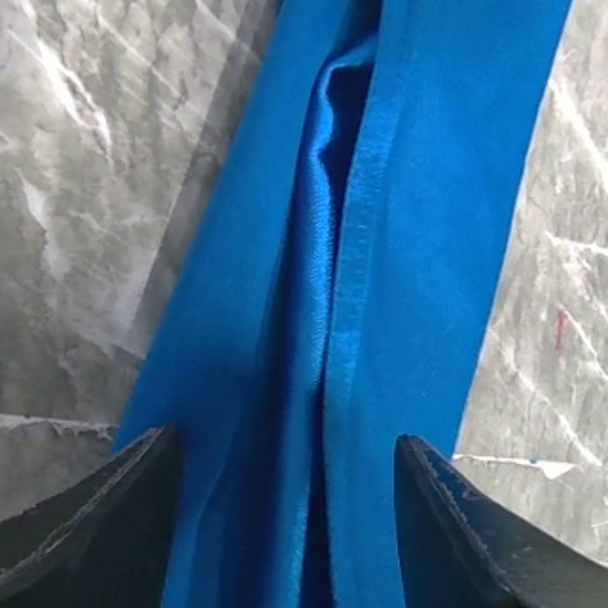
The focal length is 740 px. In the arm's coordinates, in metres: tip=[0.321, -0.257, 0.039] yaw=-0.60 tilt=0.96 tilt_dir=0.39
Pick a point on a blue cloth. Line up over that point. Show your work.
Blue cloth: pixel (321, 336)
Going straight down, the gripper lands at: (240, 437)
Error right in the picture ≈ 0.018 m
Error up in the picture ≈ 0.022 m
Picture right, in the arm's axes = (cos(yaw), sin(yaw)) = (cos(-0.60), sin(-0.60)) = (0.825, -0.565)
Picture up, in the arm's axes = (-sin(yaw), cos(yaw)) = (0.565, 0.825)
Move = error right · picture right + error up · picture up = 0.018 · (0.825, -0.565) + 0.022 · (0.565, 0.825) = (0.027, 0.008) m
New position = tip + move = (0.321, -0.257) + (0.027, 0.008) = (0.348, -0.249) m
Distance to move = √(0.027² + 0.008²) = 0.028 m
Lined up before moving (within 0.02 m)? 0.028 ≥ 0.02, so no
